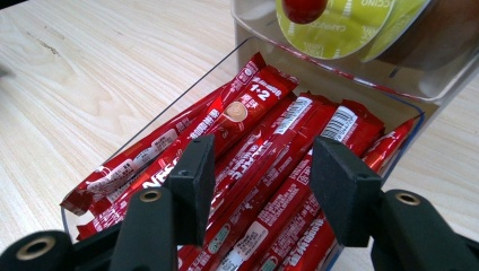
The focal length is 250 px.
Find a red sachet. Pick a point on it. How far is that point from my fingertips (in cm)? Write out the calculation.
Where the fingertips would meet: at (258, 149), depth ≈ 11.2 cm
Red sachet: at (355, 127), depth ≈ 12.9 cm
Ahead = object depth - fingertip depth = 12.9 - 11.2 = 1.7 cm
Right of the fingertips ≈ 5.2 cm
Down from the fingertips ≈ -1.1 cm
Total distance = sqrt(ahead^2 + right^2 + down^2) = sqrt(1.7^2 + 5.2^2 + (-1.1)^2) = 5.6 cm
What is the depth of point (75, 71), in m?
0.30
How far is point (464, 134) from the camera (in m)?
0.22
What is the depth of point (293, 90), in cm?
16.9
